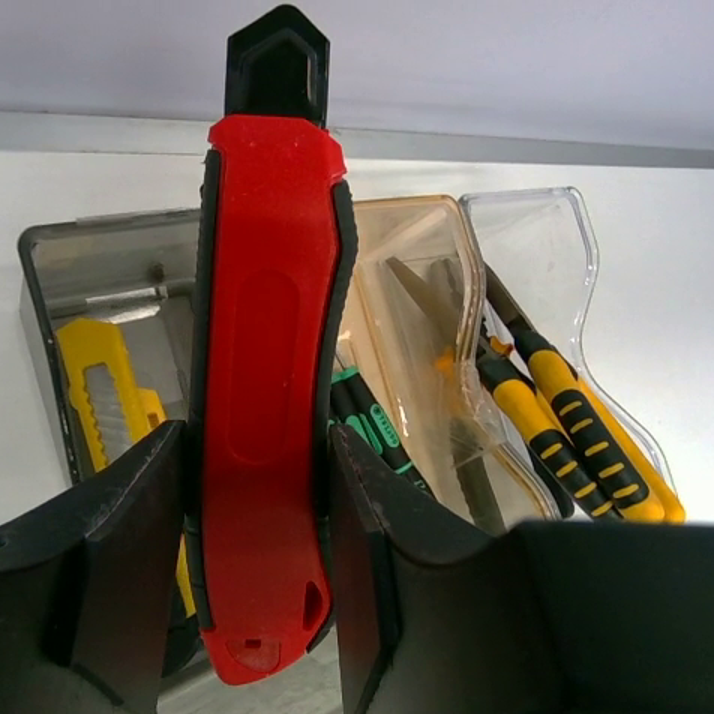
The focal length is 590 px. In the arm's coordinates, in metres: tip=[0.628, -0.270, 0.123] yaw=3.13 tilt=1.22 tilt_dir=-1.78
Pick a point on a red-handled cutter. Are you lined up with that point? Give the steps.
Red-handled cutter: at (264, 375)
Spot straight below the gripper: (253, 436)
Gap right in the picture ≈ -0.013 m
Gap up in the picture ≈ 0.007 m
Picture right, in the arm's axes = (cos(yaw), sin(yaw)) = (cos(3.13), sin(3.13)) = (-1.000, 0.012)
Picture up, in the arm's axes = (-sin(yaw), cos(yaw)) = (-0.012, -1.000)
Move = gap right × picture right + gap up × picture up = -0.013 × (-1.000, 0.012) + 0.007 × (-0.012, -1.000) = (0.013, -0.007) m
New position = tip + move = (0.628, -0.270) + (0.013, -0.007) = (0.641, -0.277) m
Distance to move = √(0.013² + (-0.007)²) = 0.015 m
Lined up (within 0.02 m)? 0.015 < 0.02, so yes
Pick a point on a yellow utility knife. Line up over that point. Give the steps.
Yellow utility knife: at (102, 398)
Spot straight below the gripper: (253, 436)
Gap right in the picture ≈ -0.025 m
Gap up in the picture ≈ 0.021 m
Picture right, in the arm's axes = (cos(yaw), sin(yaw)) = (cos(3.13), sin(3.13)) = (-1.000, 0.012)
Picture up, in the arm's axes = (-sin(yaw), cos(yaw)) = (-0.012, -1.000)
Move = gap right × picture right + gap up × picture up = -0.025 × (-1.000, 0.012) + 0.021 × (-0.012, -1.000) = (0.025, -0.021) m
New position = tip + move = (0.628, -0.270) + (0.025, -0.021) = (0.653, -0.291) m
Distance to move = √(0.025² + (-0.021)²) = 0.033 m
Lined up before the move (within 0.02 m)? 0.033 ≥ 0.02, so no
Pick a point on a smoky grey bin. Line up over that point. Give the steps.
Smoky grey bin: at (87, 263)
Spot straight below the gripper: (253, 436)
Gap right in the picture ≈ -0.039 m
Gap up in the picture ≈ 0.058 m
Picture right, in the arm's axes = (cos(yaw), sin(yaw)) = (cos(3.13), sin(3.13)) = (-1.000, 0.012)
Picture up, in the arm's axes = (-sin(yaw), cos(yaw)) = (-0.012, -1.000)
Move = gap right × picture right + gap up × picture up = -0.039 × (-1.000, 0.012) + 0.058 × (-0.012, -1.000) = (0.038, -0.058) m
New position = tip + move = (0.628, -0.270) + (0.038, -0.058) = (0.666, -0.328) m
Distance to move = √(0.038² + (-0.058)²) = 0.069 m
Lined up before the move (within 0.02 m)? 0.069 ≥ 0.02, so no
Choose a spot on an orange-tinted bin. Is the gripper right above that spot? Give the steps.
Orange-tinted bin: at (404, 284)
Spot straight below the gripper: (253, 436)
Gap right in the picture ≈ 0.101 m
Gap up in the picture ≈ 0.087 m
Picture right, in the arm's axes = (cos(yaw), sin(yaw)) = (cos(3.13), sin(3.13)) = (-1.000, 0.012)
Picture up, in the arm's axes = (-sin(yaw), cos(yaw)) = (-0.012, -1.000)
Move = gap right × picture right + gap up × picture up = 0.101 × (-1.000, 0.012) + 0.087 × (-0.012, -1.000) = (-0.102, -0.086) m
New position = tip + move = (0.628, -0.270) + (-0.102, -0.086) = (0.526, -0.356) m
Distance to move = √((-0.102)² + (-0.086)²) = 0.133 m
Lined up (within 0.02 m)? 0.133 ≥ 0.02, so no
